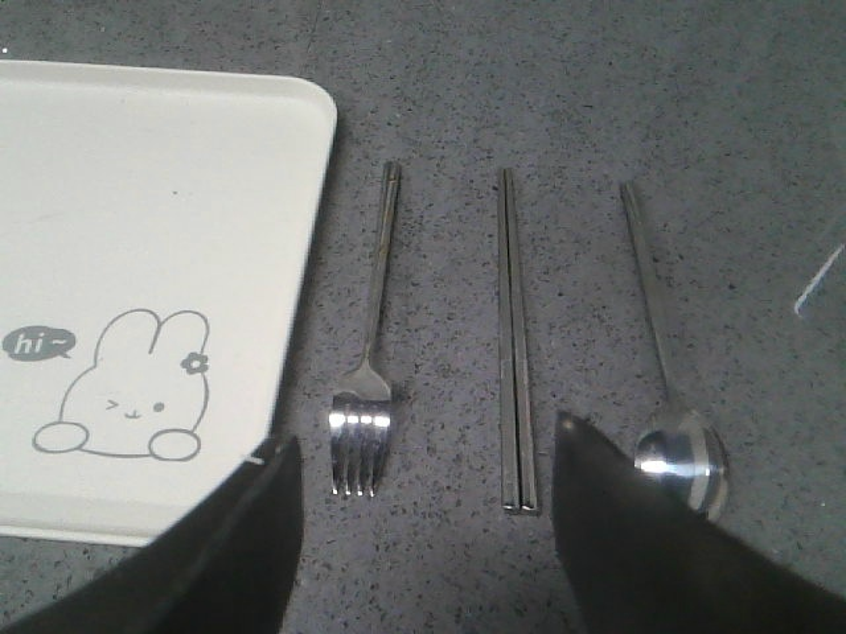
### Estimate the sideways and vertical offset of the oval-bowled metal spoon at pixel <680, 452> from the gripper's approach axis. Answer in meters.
It's 0.102 meters right and 0.080 meters down in the gripper's frame.

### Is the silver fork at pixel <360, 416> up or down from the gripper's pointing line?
In gripper coordinates, the vertical direction toward the silver fork at pixel <360, 416> is down.

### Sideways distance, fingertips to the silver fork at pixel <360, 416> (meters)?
From here, 0.029 meters left.

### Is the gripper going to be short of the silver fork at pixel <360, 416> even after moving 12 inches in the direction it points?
no

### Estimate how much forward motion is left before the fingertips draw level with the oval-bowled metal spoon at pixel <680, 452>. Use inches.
I'd say 5.2 inches.

